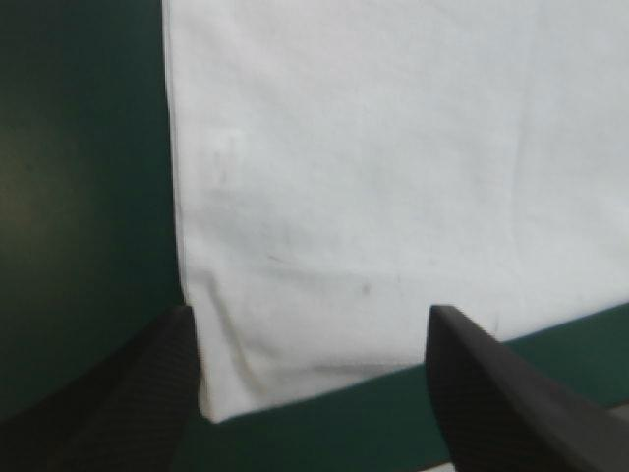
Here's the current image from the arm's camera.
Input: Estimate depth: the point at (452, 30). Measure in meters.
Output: 0.172 meters.
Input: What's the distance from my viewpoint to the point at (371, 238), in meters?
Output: 0.182 meters.
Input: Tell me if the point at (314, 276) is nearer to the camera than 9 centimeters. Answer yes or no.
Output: No.
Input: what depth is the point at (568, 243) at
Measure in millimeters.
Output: 198 millimeters.
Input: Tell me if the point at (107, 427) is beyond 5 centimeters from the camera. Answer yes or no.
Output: Yes.
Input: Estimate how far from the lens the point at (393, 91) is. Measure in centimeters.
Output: 17.3 centimeters.
